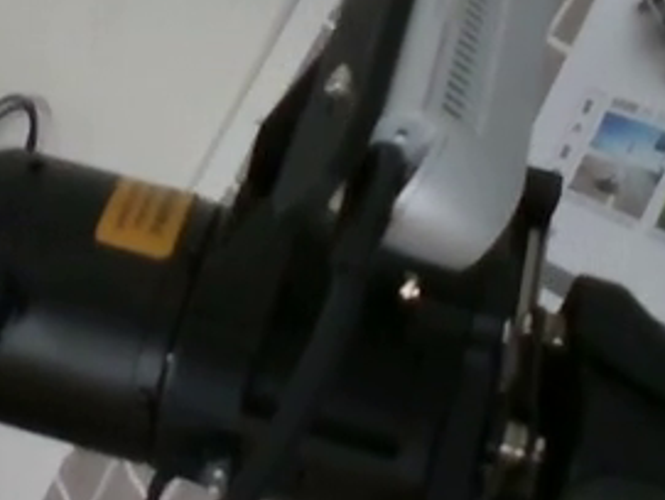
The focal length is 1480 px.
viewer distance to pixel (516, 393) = 276 mm
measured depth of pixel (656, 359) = 281 mm
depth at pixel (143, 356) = 260 mm
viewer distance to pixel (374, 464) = 264 mm
